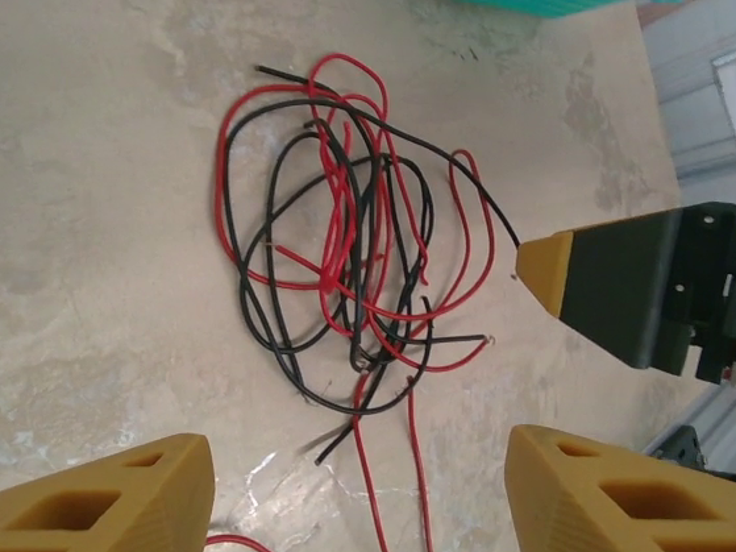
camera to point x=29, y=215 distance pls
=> 20.3 centimeters.
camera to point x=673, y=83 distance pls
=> 68.9 centimeters.
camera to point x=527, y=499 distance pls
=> 8.6 centimeters.
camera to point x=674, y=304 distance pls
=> 18.7 centimeters.
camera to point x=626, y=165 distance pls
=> 56.0 centimeters.
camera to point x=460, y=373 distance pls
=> 35.2 centimeters.
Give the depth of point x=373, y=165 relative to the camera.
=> 30.1 centimeters.
